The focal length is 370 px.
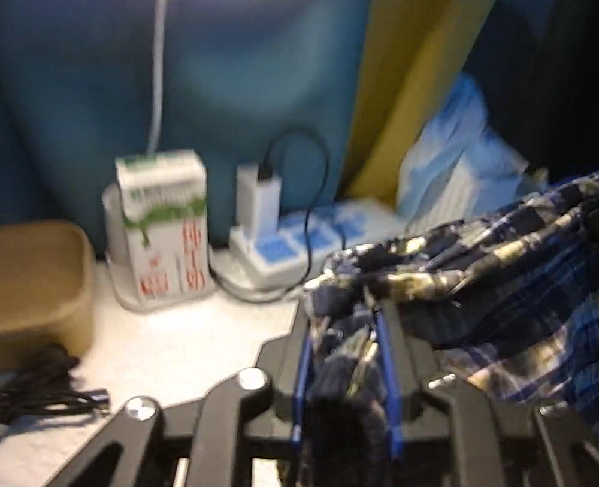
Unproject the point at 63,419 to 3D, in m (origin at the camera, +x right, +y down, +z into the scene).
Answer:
(-0.168, 0.123, 0.193)

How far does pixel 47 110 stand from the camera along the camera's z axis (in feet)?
0.76

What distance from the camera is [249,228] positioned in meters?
0.35

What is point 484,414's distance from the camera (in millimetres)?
65

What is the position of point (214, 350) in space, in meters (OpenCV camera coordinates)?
(-0.068, 0.084, 0.273)

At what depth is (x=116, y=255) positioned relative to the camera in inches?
12.09

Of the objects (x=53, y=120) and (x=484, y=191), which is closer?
(x=53, y=120)

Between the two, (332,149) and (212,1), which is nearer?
(212,1)

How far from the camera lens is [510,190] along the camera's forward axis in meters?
0.33

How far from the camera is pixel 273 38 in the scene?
0.768 ft

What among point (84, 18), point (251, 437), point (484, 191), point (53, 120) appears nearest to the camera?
point (251, 437)

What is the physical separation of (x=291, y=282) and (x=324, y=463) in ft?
0.81

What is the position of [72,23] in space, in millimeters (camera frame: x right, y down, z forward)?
(-166, -148, 184)

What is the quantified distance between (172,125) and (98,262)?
0.527 ft

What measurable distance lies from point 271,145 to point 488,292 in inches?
9.34

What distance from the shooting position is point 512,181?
328 millimetres

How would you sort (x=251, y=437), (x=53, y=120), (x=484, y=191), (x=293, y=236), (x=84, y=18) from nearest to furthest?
(x=251, y=437) → (x=84, y=18) → (x=53, y=120) → (x=484, y=191) → (x=293, y=236)

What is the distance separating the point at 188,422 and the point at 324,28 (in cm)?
25.6

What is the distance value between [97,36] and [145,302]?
213 mm

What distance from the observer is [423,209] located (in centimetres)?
38.2

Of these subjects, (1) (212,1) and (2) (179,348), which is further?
(2) (179,348)

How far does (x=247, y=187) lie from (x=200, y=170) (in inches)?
3.18

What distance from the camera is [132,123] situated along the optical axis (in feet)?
0.88
